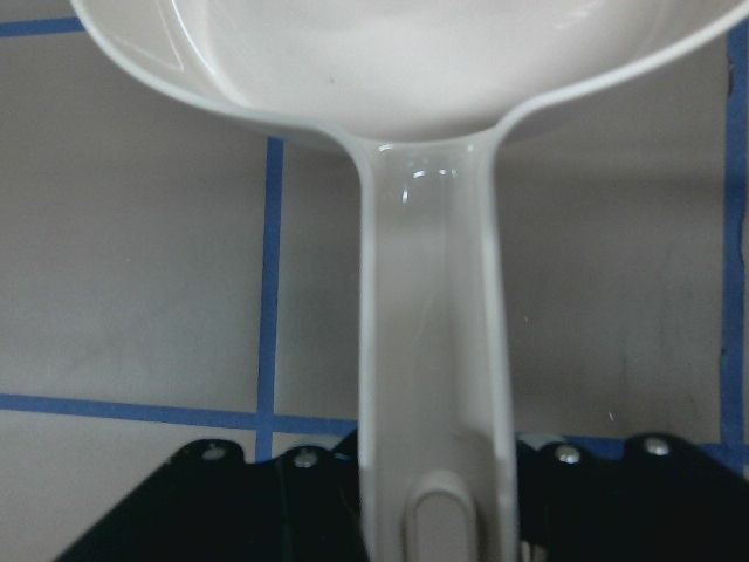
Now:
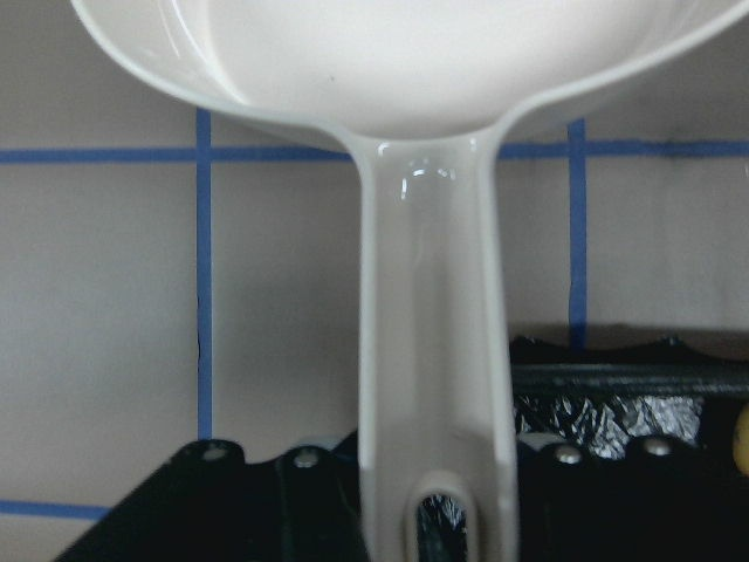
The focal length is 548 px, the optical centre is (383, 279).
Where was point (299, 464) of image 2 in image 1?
on the gripper
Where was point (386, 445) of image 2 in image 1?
moved
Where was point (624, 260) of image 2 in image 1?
out of view
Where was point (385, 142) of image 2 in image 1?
moved
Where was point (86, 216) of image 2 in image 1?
hidden
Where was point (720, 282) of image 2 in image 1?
out of view
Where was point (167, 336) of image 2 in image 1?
out of view
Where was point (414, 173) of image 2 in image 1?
moved
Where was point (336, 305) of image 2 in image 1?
out of view
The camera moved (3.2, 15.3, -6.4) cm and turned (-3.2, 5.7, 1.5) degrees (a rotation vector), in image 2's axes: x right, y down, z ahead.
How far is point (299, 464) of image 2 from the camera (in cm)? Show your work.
Same point in image 1: it moves with the camera, so can't triangulate
Depth by eye ≈ 10.4 cm
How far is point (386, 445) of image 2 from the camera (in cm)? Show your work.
Same point in image 1: it moved, so can't triangulate
Depth by eye ≈ 12.5 cm
